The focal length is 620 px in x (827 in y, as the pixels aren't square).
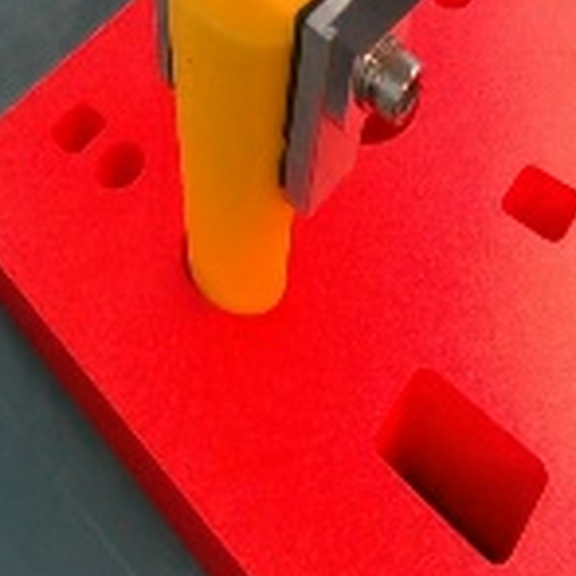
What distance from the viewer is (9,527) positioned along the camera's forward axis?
0.667ft

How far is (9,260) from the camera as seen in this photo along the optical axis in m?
0.195

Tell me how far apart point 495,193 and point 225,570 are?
4.60 inches

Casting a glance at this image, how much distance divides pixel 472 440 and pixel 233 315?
0.070 meters

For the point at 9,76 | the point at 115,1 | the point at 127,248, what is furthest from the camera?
the point at 115,1

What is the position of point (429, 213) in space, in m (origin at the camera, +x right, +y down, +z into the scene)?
(0.043, -0.018, 0.195)

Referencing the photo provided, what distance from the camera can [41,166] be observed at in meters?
0.215

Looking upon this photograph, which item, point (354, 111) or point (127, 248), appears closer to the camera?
point (354, 111)

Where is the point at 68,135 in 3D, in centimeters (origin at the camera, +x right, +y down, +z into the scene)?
(-8.6, -4.5, 23.1)

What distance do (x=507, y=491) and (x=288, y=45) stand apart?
113 mm

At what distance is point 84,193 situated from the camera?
20.6 centimetres

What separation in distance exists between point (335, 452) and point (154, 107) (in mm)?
121

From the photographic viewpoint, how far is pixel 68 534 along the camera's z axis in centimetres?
20.2

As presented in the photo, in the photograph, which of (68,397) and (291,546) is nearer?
(291,546)

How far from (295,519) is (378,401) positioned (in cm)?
3.2

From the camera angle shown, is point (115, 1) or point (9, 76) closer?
point (9, 76)

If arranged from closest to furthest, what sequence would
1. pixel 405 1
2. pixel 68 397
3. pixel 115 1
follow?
pixel 405 1, pixel 68 397, pixel 115 1

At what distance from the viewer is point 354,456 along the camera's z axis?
6.30 inches

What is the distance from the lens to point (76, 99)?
23.0 cm

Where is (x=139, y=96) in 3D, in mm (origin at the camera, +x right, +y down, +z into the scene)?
(-57, -56, 229)

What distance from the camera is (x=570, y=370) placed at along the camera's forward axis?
0.170 meters

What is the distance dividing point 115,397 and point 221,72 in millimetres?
86

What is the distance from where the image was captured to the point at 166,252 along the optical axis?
19.3cm
